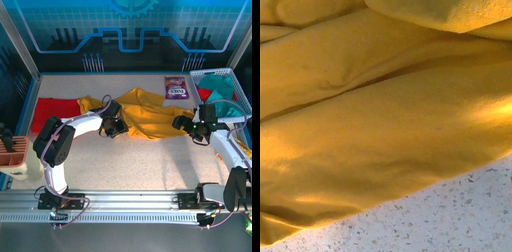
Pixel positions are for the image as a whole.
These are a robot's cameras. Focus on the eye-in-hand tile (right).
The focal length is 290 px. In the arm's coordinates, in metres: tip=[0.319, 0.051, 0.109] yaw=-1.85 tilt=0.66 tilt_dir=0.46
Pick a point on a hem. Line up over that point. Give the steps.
Hem: at (356, 204)
Spot straight below the gripper: (449, 196)
Offset right in the picture ≈ -0.063 m
Offset up in the picture ≈ -0.010 m
Picture right, in the arm's axes = (cos(yaw), sin(yaw)) = (cos(-1.85), sin(-1.85)) = (-0.276, -0.961)
Picture up, in the arm's axes = (-sin(yaw), cos(yaw)) = (0.961, -0.276)
Move = offset right * picture right + offset up * picture up = -0.063 * (-0.276, -0.961) + (-0.010) * (0.961, -0.276) = (0.008, 0.063) m
New position = tip + move = (0.319, 0.051) + (0.008, 0.063) = (0.327, 0.114) m
Distance to move = sqrt(0.008^2 + 0.063^2) = 0.064 m
Lined up already (within 0.02 m)? 0.064 >= 0.02, so no
